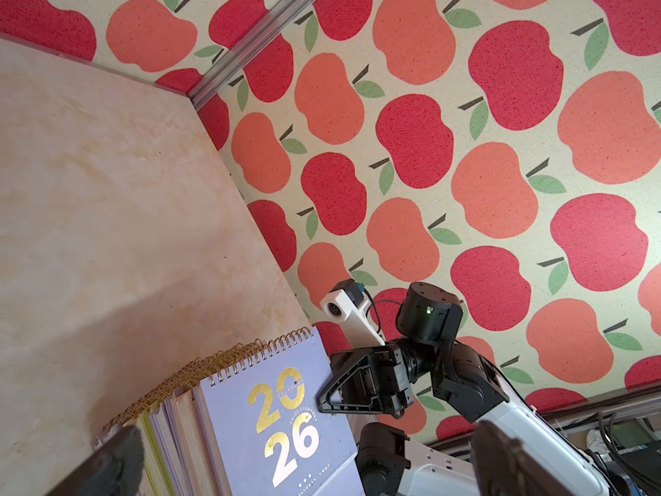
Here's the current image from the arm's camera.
Estimate, in the real 3D scene, the distance from the spot at pixel (634, 70) to the spot at pixel (270, 81). Roughly is fine.
68 centimeters.
Which is the more faraway one, the spot at pixel (480, 44) or the spot at pixel (270, 81)?
The spot at pixel (270, 81).
Determine whether the spot at pixel (351, 240) is located at a distance greater than 60 centimeters from the camera. Write 1 for yes and 0 for no.
1
How far into the scene is the spot at pixel (507, 270), counting from the camera? Roughly is fine.
73 centimeters.
If I'm looking through this camera, how far away is the spot at pixel (634, 70)? Roughly is fine.
61 centimeters.
From the camera's viewpoint, is the spot at pixel (625, 164) closer in than the spot at pixel (299, 334)? Write 1 for yes and 0 for no.
0
